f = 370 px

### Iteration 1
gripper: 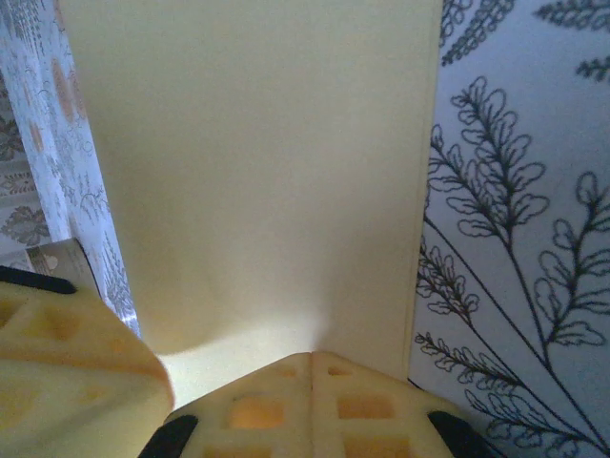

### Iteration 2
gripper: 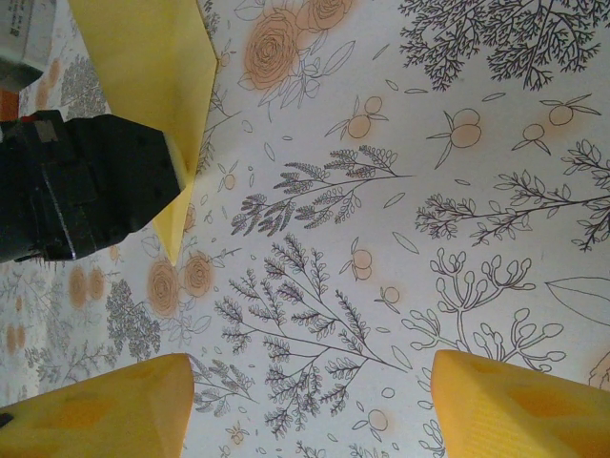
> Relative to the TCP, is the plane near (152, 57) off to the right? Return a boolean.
false
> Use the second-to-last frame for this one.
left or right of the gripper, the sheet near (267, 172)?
left
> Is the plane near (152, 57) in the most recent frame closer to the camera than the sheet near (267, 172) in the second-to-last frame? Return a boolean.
false
